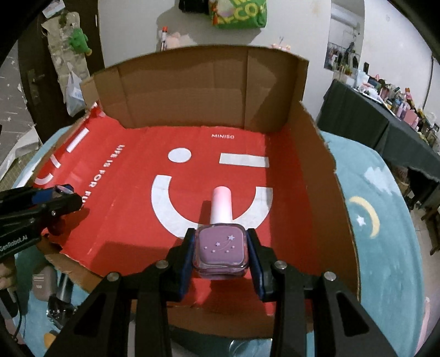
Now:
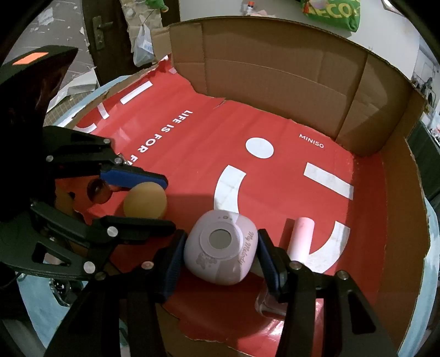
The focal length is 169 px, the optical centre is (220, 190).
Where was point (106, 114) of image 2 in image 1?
[58, 164]
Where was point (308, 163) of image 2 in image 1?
[222, 153]
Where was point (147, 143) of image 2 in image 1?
[95, 179]
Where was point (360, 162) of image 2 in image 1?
[271, 137]
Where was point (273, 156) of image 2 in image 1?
[191, 158]
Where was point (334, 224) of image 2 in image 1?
[256, 189]
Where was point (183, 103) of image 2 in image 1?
[116, 139]
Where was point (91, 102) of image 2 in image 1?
[44, 155]
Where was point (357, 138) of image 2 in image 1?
[261, 119]
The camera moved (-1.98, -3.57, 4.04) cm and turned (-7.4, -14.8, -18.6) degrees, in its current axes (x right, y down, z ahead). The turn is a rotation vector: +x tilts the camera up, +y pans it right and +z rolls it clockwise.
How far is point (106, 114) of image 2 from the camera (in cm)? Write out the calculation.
Match in image 1: (58, 164)
Lens distortion: too large to triangulate
Depth ≈ 18.0 cm
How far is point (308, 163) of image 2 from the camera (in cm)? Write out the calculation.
Match in image 1: (222, 153)
Lens distortion: too large to triangulate
Depth ≈ 16.8 cm
